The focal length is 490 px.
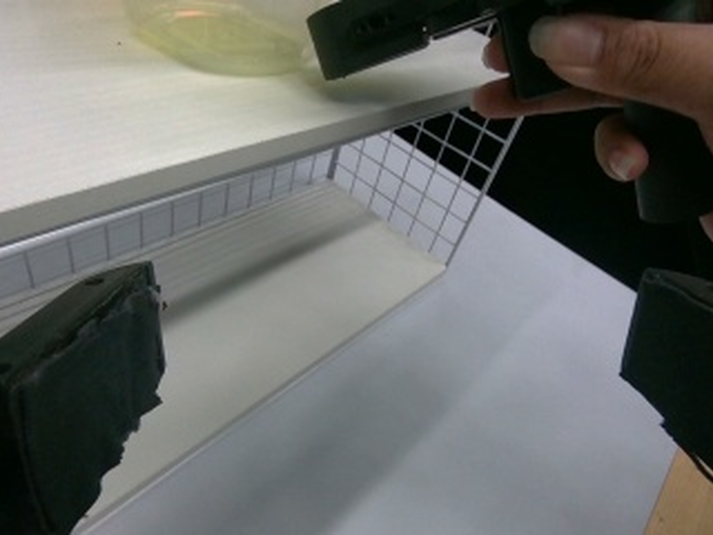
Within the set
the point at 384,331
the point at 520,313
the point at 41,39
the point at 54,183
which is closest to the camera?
the point at 54,183

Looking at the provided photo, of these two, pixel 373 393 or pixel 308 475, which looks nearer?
pixel 308 475

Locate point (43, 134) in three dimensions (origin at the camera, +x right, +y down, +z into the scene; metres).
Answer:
(-0.087, -0.037, 0.131)

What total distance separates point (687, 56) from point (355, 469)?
0.854 feet

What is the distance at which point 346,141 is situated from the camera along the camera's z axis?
0.196m

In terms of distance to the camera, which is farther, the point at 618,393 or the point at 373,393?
the point at 618,393

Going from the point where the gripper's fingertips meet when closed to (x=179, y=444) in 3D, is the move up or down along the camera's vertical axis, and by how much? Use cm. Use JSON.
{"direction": "down", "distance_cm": 9.2}

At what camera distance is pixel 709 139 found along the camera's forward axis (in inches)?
5.87

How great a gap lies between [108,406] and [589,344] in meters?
0.441

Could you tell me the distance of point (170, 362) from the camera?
0.991 feet

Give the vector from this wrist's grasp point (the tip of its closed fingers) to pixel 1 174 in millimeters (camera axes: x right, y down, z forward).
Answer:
(-94, -30, 2)

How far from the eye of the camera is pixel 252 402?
29.8 cm

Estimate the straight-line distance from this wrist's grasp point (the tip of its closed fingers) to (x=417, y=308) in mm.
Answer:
304

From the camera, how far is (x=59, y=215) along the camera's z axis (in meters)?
0.118

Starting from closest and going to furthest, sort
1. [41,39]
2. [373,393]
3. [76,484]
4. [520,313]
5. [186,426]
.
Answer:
1. [76,484]
2. [41,39]
3. [186,426]
4. [373,393]
5. [520,313]

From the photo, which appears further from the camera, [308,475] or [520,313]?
[520,313]

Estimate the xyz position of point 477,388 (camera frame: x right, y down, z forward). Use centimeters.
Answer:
(9.1, 9.2, 36.6)

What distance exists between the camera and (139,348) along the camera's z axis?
8.0 cm

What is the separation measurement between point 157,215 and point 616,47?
1.111 ft

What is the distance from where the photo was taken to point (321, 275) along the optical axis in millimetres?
392

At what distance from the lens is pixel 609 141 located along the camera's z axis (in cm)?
17.5

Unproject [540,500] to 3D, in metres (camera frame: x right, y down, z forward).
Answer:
(0.119, 0.151, 0.313)

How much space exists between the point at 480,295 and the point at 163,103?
1.133 ft

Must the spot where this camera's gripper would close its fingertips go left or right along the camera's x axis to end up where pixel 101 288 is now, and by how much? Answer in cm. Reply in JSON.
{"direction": "left", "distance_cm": 4.8}

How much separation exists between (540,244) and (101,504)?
1.534 ft

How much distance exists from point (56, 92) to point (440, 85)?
16.7 cm

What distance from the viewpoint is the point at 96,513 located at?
0.779 feet
